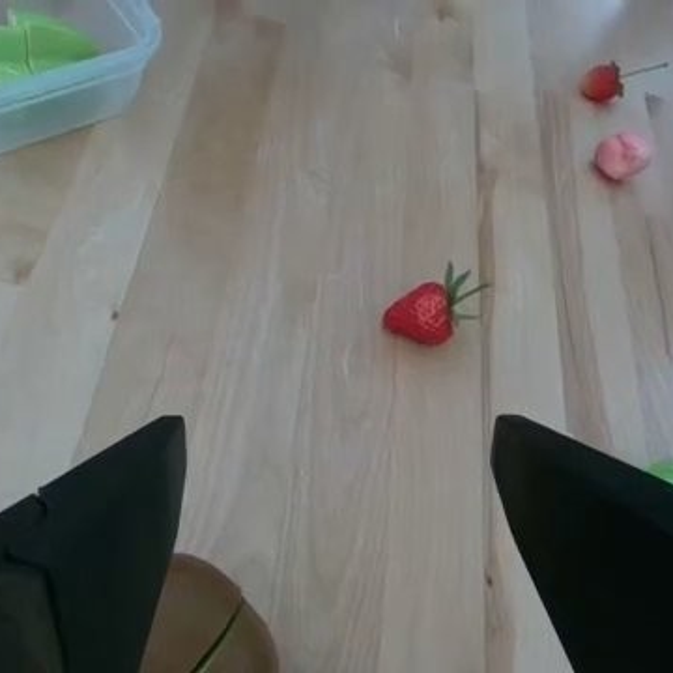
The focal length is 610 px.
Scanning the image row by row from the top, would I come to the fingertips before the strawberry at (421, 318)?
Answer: no
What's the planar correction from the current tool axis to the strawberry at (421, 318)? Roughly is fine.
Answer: right by 54mm / down by 36mm
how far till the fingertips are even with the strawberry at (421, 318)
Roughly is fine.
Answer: 189mm
